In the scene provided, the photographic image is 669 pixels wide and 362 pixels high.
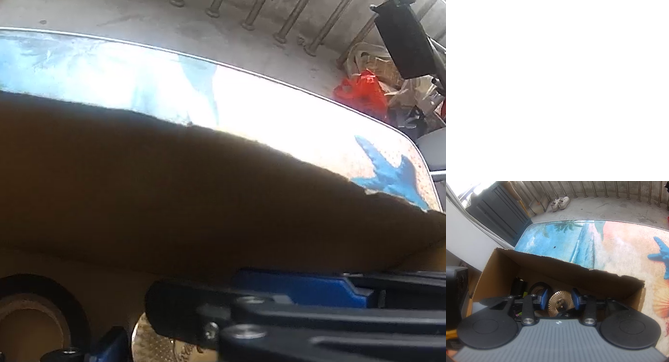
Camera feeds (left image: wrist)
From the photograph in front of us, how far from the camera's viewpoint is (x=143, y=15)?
1.22 m

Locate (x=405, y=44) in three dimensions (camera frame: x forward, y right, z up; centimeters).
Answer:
(113.6, 65.6, 51.7)

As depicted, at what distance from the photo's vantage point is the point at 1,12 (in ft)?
3.26

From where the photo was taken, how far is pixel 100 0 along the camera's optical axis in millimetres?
1182

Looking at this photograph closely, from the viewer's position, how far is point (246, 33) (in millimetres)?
1400

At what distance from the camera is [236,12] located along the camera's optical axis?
4.467 ft

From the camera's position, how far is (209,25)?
1332 mm

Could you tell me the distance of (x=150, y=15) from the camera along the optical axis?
123.5 centimetres

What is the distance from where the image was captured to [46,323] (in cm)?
16.3

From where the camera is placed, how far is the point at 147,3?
4.163 ft
